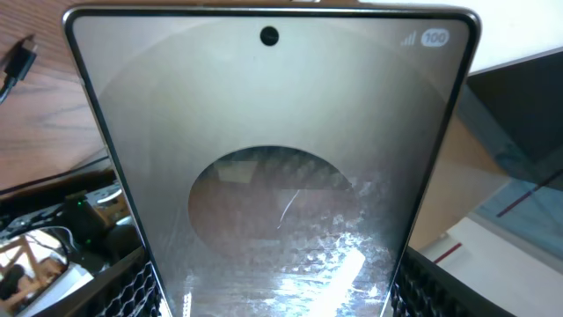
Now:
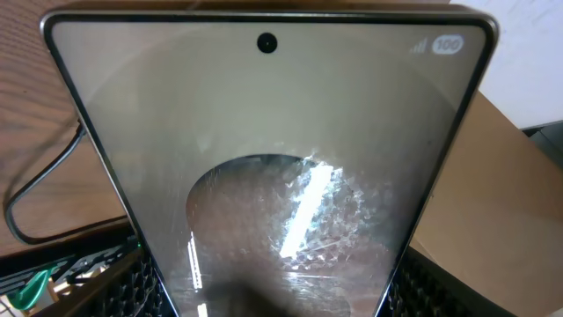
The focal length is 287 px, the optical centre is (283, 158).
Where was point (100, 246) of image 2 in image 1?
[37, 206]
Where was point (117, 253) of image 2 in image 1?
[56, 211]
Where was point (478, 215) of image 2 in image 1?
hidden
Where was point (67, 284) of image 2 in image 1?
[4, 245]
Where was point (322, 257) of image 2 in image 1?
moved
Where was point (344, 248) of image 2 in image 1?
moved
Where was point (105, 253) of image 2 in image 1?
[42, 212]
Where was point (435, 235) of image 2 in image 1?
hidden
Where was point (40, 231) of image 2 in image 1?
out of view
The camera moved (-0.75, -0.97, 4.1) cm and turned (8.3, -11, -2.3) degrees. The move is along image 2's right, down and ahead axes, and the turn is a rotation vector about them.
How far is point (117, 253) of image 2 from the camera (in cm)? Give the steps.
In image 1: (56, 211)
Lens distortion: small
With the camera's turn undone = (56, 211) rotated by (-8.3, 11, 2.3) degrees = (127, 239)
Shift in y = 239 - 253 = -14 px
Pixels from centre = 239 - 158 = 81 px
Depth = (focal length * move down - pixels from centre * move ahead) / shift = (287 * (-0.97) - 81 * 4.1) / (-14) = (-278.39 - 332.1) / (-14) = -610.49 / (-14) = 43.6 cm
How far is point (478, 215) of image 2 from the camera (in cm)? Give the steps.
In image 1: hidden, so can't triangulate
Depth: about 81.9 cm
